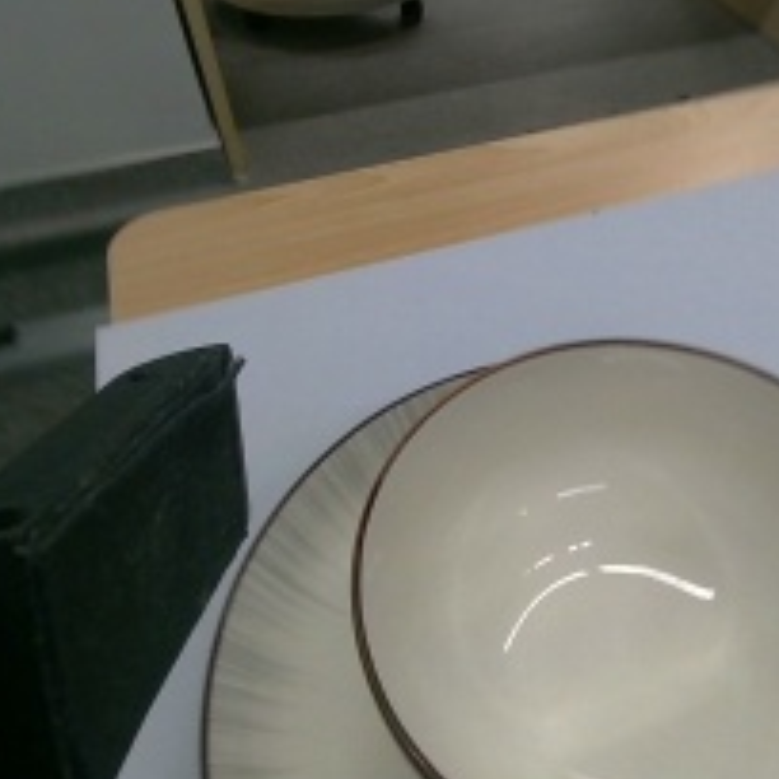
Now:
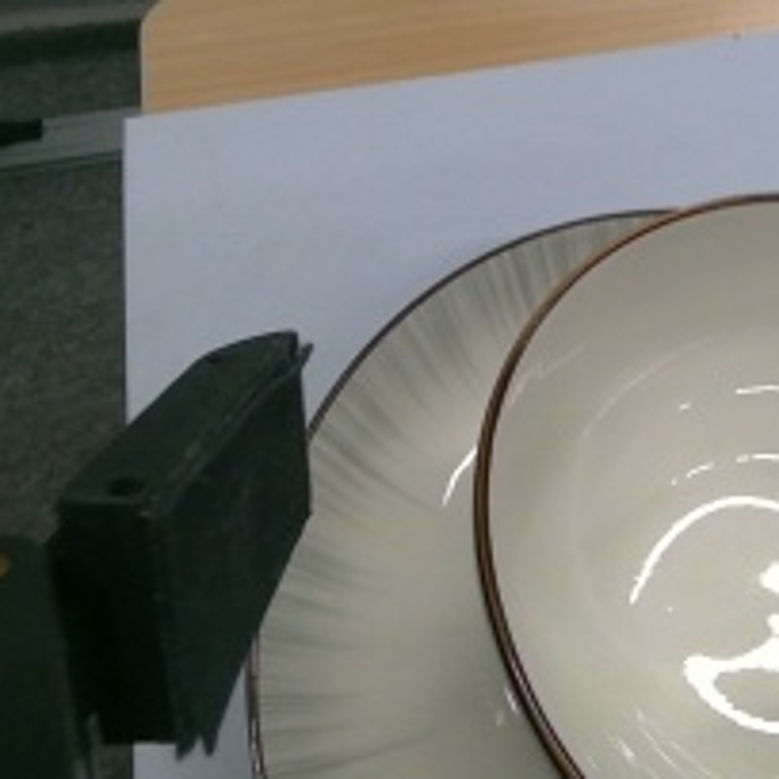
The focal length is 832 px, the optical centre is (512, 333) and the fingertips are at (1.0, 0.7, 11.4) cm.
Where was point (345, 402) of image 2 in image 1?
[274, 534]
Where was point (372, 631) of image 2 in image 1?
[303, 717]
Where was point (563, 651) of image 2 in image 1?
[448, 710]
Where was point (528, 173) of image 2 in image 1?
[427, 340]
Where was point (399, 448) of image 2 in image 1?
[320, 567]
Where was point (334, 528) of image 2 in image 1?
[266, 635]
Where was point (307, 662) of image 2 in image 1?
[248, 742]
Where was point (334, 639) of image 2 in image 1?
[270, 724]
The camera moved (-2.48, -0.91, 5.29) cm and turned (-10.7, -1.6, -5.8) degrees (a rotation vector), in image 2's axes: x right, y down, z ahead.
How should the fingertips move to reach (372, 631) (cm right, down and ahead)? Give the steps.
In image 1: (303, 717)
Lens distortion: small
With the camera's turn undone = (303, 717) rotated by (10.7, 1.6, 5.8) degrees = (312, 520)
Disparity in y = 520 − 631 = -111 px
Pixels from centre = 520 − 333 = 187 px
Depth = (focal length × move down − pixels from centre × move ahead) / disparity = (832 × (-0.91) − 187 × 5.29) / (-111) = (-757.12 − 989.23) / (-111) = -1746.35 / (-111) = 15.7 cm
Right of the camera = (x − centre x) × depth / focal length = (372 − 512) × 15.7 / 832 = -2.6 cm
Down from the camera = (y − centre y) × depth / focal length = (631 − 333) × 15.7 / 832 = 5.6 cm
Offset = (right, down, depth) − fingertips = (-2.6, 5.6, 15.7) − (1.0, 0.7, 11.4) = (-3.6, 4.9, 4.3) cm
Would closing now pinch that exact spot? no
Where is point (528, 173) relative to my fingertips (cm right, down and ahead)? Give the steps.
In image 1: (427, 340)
Lens distortion: small
With the camera's turn undone = (427, 340) rotated by (10.7, 1.6, 5.8) degrees = (457, 176)
Disparity in x = 457 − 528 = -71 px
Pixels from centre = 457 − 512 = -55 px
Depth = (focal length × move right − pixels from centre × move ahead) / disparity = (832 × (-2.48) − (-55) × 5.29) / (-71) = (-2063.36 − (-290.95)) / (-71) = -1772.41 / (-71) = 25.0 cm
Right of the camera = (x − centre x) × depth / focal length = (528 − 512) × 25.0 / 832 = 0.5 cm
Down from the camera = (y − centre y) × depth / focal length = (173 − 333) × 25.0 / 832 = -4.8 cm
Offset = (right, down, depth) − fingertips = (0.5, -4.8, 25.0) − (1.0, 0.7, 11.4) = (-0.5, -5.5, 13.6) cm
Would closing now pinch that exact spot? no
